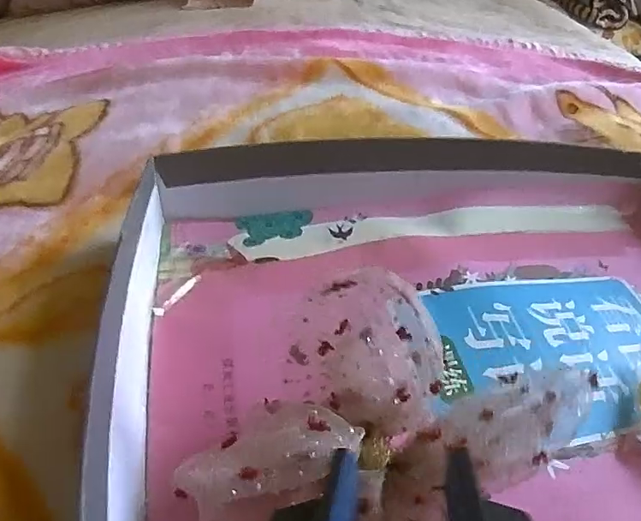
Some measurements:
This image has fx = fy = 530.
| closest between pixel [261, 375] and pixel [406, 24] | pixel [261, 375] |
| pixel [24, 204]–pixel [74, 119] distance | 0.12 meters |
| deeper of pixel [74, 119] and pixel [119, 229] | pixel [74, 119] |
